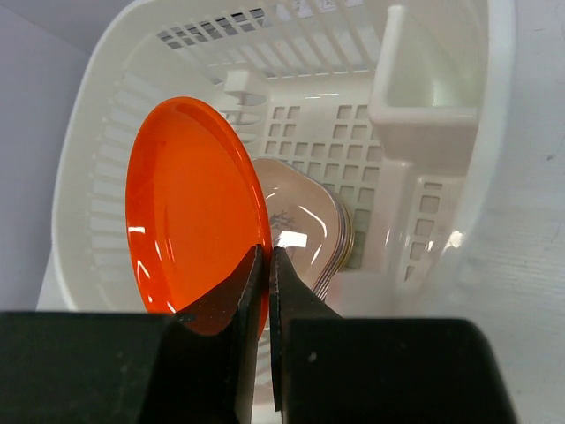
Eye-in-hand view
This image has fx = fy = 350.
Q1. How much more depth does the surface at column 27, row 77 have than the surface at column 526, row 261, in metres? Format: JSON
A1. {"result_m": 0.378}

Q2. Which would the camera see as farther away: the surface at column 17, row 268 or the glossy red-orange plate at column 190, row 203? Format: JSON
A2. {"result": "surface at column 17, row 268"}

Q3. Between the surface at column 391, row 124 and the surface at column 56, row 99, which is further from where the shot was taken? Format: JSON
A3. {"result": "surface at column 56, row 99"}

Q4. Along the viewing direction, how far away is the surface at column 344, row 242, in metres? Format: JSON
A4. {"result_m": 0.289}

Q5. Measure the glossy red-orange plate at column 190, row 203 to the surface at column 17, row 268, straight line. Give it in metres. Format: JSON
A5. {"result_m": 0.676}

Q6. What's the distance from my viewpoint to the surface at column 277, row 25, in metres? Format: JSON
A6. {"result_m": 0.313}

